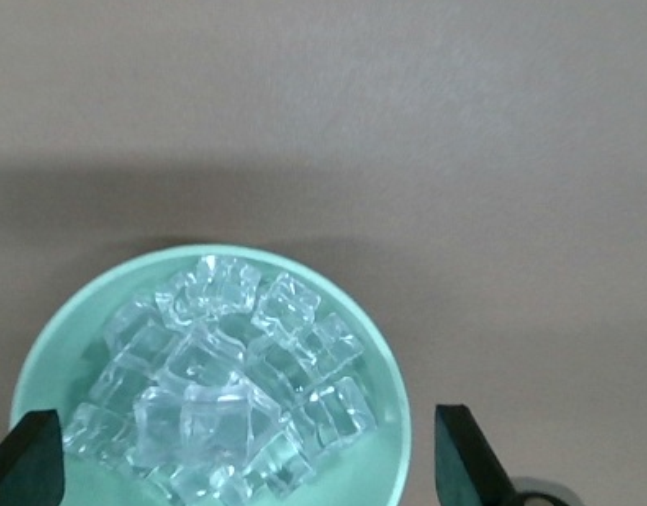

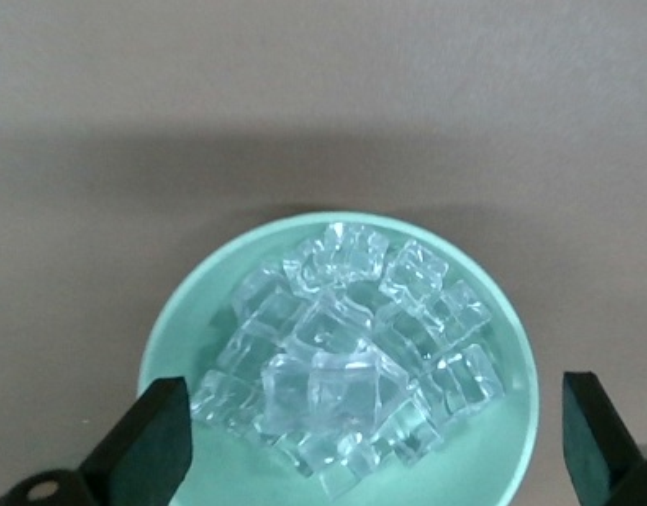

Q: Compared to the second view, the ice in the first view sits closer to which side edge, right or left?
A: left
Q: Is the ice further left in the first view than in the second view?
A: yes
